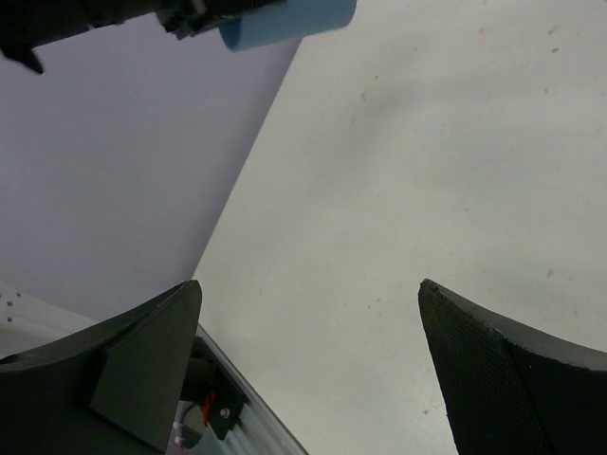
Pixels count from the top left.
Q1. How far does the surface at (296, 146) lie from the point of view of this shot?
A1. 67.1 centimeters.

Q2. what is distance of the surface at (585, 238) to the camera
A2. 29.0 centimeters.

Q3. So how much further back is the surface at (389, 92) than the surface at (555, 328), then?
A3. 24.8 centimeters.

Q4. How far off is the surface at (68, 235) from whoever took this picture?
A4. 68.7 centimeters.

